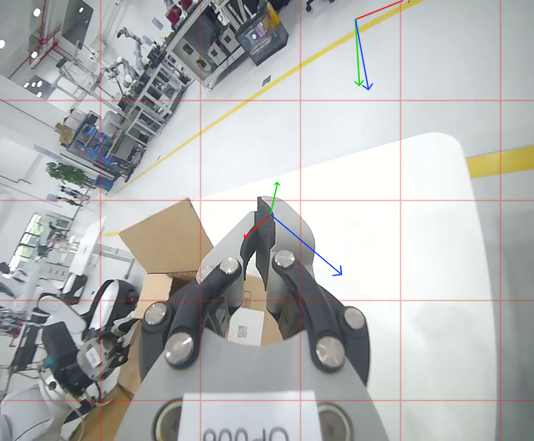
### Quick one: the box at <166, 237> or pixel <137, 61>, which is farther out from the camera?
Pixel <137, 61> is the farther one.

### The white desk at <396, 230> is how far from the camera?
Maybe 0.31 m.

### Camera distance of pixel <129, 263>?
That's 2.65 m.

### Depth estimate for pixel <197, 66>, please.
Roughly 3.07 m.

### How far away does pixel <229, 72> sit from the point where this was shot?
It's 3.13 m away.

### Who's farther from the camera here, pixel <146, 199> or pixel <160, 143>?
That's pixel <160, 143>.

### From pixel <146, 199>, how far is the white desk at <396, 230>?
Best guess: 3.71 m.

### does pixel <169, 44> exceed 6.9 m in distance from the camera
No

